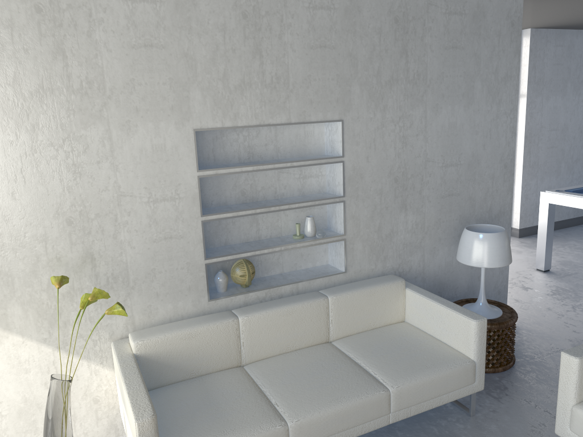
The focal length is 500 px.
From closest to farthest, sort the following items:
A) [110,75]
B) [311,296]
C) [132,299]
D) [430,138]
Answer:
[110,75], [132,299], [311,296], [430,138]

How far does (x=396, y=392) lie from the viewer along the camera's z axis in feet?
8.36

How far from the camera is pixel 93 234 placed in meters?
2.58

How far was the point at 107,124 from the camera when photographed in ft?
8.25

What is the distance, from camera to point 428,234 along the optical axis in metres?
3.56

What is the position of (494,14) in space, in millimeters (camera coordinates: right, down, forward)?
(1388, -1395, 3451)

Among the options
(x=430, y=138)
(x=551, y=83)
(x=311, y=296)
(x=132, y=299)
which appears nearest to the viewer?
(x=132, y=299)

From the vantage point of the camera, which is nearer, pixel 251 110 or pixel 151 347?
pixel 151 347

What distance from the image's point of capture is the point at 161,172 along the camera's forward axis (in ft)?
8.77

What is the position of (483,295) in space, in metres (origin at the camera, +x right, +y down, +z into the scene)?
(1.29, 0.52, 3.40)

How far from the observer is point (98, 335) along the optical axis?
2.69m

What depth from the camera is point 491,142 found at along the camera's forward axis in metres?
3.65

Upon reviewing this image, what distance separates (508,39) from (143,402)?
10.8 ft

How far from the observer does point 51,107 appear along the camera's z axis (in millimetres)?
2394

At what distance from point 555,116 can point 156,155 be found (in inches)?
215

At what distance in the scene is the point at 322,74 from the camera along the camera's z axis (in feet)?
9.76

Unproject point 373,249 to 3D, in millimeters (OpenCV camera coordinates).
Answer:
(545, 207, 3370)

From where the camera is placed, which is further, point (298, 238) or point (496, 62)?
point (496, 62)

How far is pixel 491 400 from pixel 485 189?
1.49 m

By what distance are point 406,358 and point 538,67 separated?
4.69 metres

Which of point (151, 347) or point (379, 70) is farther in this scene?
point (379, 70)

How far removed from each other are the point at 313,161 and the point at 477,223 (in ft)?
4.84

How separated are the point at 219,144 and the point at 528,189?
15.5 feet
